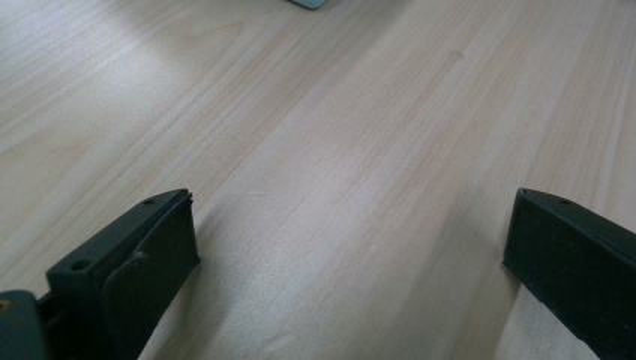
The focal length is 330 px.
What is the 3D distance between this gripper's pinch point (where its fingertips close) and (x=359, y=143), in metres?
0.021

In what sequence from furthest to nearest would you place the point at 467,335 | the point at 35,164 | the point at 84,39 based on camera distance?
1. the point at 84,39
2. the point at 35,164
3. the point at 467,335

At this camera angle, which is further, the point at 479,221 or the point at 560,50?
the point at 560,50

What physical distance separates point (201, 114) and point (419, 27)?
10.0 centimetres

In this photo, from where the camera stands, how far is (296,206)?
10.6 centimetres

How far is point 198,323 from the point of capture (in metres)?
0.090

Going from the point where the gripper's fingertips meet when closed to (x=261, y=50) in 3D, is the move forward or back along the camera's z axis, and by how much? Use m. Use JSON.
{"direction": "forward", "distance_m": 0.021}

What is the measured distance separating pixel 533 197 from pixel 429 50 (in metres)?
0.084

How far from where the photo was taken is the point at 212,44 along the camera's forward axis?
0.136m

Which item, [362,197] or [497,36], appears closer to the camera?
[362,197]

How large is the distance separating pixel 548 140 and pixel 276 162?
9.9 cm

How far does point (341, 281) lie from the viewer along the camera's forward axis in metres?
0.096

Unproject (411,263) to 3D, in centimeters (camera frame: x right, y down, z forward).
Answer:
(2.8, 2.5, 9.9)

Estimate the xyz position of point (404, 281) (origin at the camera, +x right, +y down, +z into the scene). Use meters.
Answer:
(0.025, 0.030, 0.096)

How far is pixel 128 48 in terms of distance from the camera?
134mm

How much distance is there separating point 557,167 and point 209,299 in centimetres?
12.3

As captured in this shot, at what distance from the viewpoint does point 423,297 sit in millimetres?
94

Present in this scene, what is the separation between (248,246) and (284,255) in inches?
0.45

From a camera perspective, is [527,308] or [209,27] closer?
[527,308]

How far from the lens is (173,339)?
0.088 metres

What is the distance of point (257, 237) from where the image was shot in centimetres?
10.1

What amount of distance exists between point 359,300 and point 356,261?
11 mm

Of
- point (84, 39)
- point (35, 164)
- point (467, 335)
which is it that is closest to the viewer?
point (467, 335)

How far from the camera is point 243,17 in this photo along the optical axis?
143 mm

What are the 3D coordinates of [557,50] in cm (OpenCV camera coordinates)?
(10.2, -5.6, 13.8)

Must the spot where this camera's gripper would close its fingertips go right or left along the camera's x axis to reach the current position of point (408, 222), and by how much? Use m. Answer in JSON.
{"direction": "right", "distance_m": 0.019}

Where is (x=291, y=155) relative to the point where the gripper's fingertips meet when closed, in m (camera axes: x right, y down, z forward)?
(-0.019, -0.016, 0.000)
